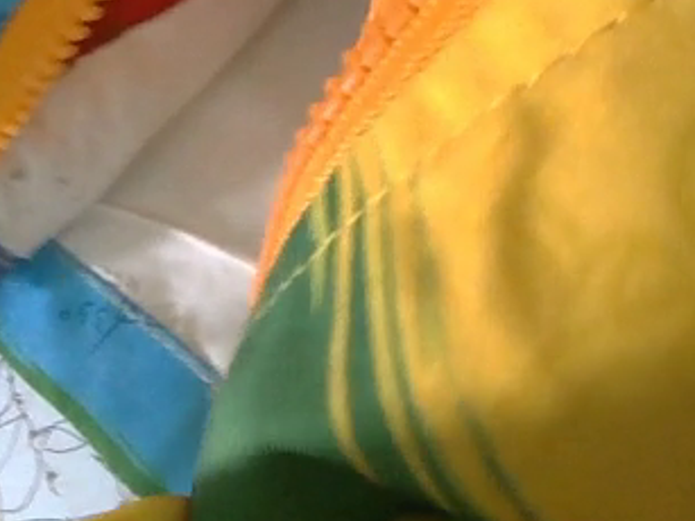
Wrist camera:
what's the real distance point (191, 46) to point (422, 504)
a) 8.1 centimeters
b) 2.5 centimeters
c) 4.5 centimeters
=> a
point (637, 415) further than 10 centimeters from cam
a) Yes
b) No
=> b
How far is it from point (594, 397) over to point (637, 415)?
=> 0.3 centimeters
